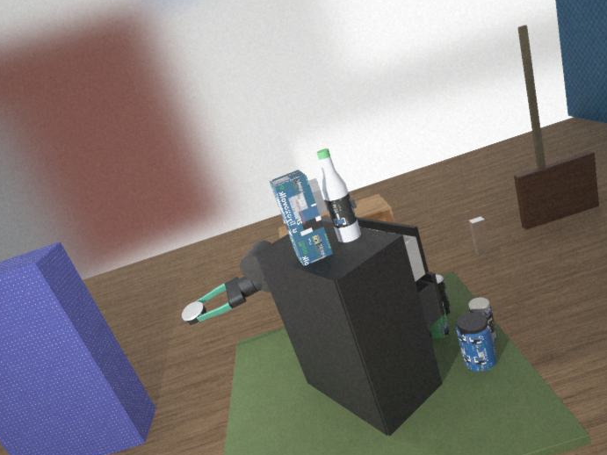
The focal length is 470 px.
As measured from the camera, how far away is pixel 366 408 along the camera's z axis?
118.0cm

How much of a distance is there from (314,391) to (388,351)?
1.251 ft

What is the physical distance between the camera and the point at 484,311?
1292 millimetres

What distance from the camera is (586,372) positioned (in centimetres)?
224.5

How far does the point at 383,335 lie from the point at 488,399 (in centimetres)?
33.4

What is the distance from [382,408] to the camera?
112.8 centimetres

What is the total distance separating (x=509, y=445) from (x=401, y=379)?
0.274 metres

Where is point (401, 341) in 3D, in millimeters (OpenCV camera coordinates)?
(239, 279, 1137)

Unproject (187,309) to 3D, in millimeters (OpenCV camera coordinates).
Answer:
(-418, 297, 1700)

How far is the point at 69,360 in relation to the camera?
8.546ft

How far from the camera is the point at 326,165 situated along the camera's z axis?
1103 mm

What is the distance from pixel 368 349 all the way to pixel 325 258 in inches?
9.13

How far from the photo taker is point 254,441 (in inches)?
50.86

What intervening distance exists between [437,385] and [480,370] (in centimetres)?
12.3

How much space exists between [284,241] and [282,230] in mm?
1392

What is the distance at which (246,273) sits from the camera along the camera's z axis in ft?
4.874

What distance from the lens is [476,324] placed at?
3.980 ft

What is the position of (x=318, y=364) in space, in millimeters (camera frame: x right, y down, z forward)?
(42, 379, 1294)
